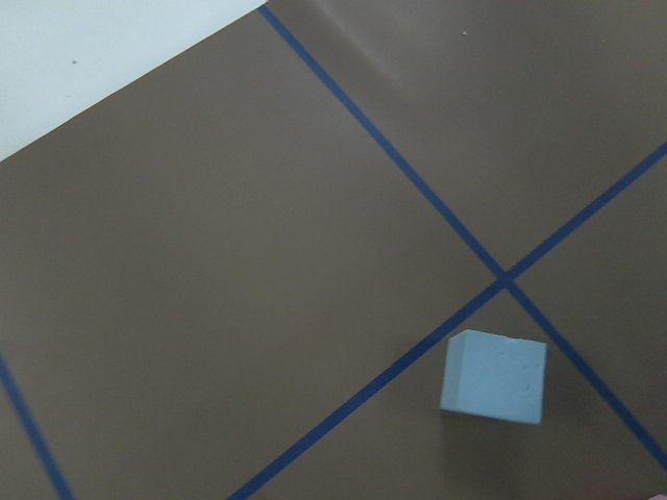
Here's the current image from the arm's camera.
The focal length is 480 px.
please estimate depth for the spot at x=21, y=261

45 cm.

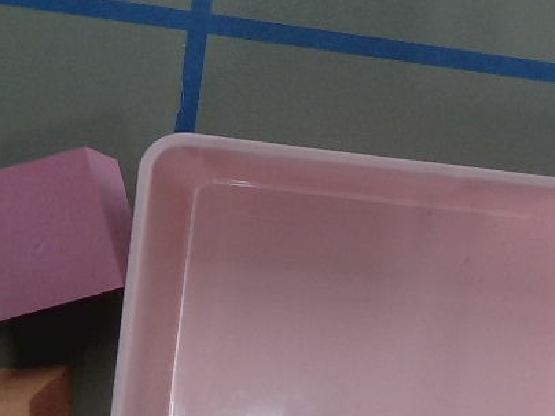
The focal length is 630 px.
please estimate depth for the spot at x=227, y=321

32 cm.

